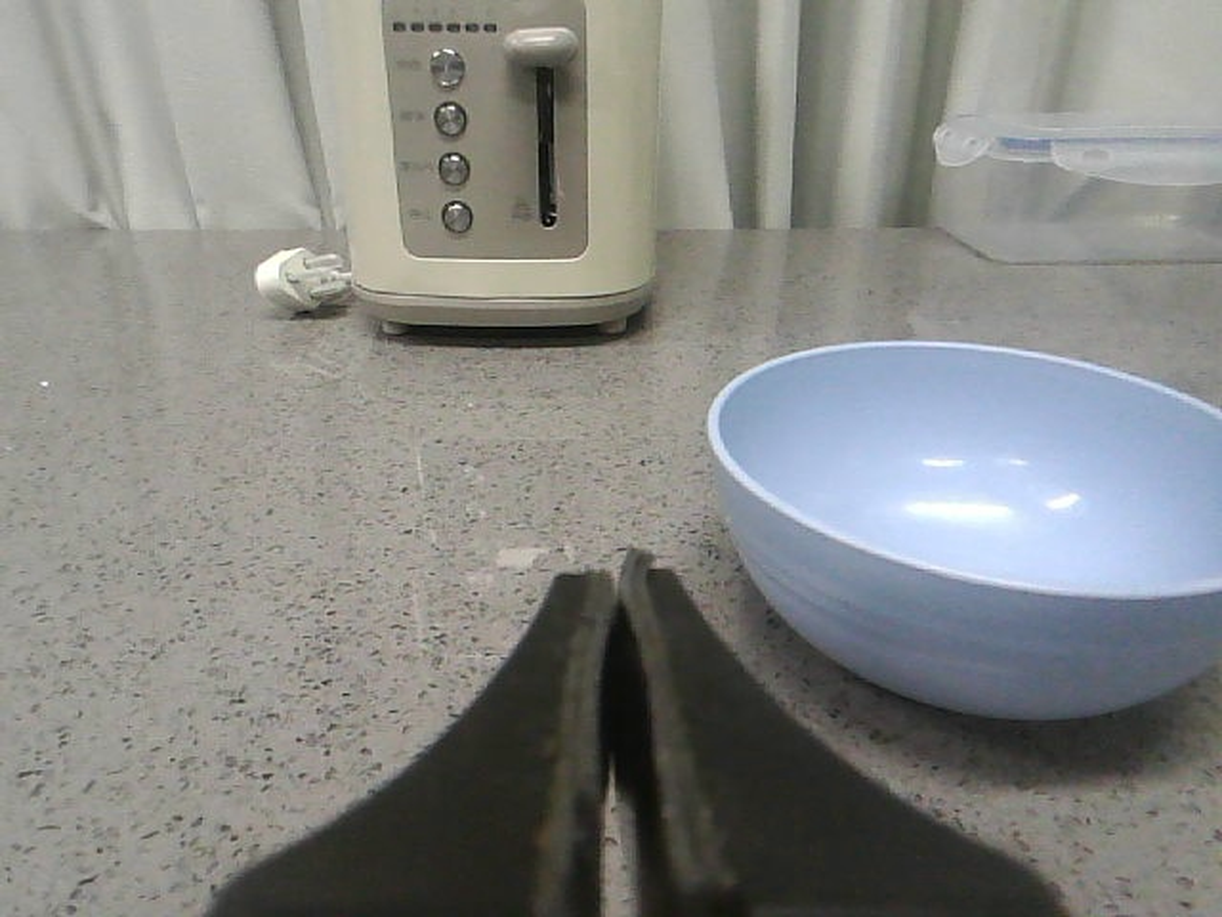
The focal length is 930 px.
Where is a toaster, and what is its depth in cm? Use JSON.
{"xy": [499, 119], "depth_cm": 39.7}
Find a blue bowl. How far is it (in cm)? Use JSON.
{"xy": [986, 524], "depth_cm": 27.9}
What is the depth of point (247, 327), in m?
0.47
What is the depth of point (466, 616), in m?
0.25
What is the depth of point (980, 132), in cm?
59.3
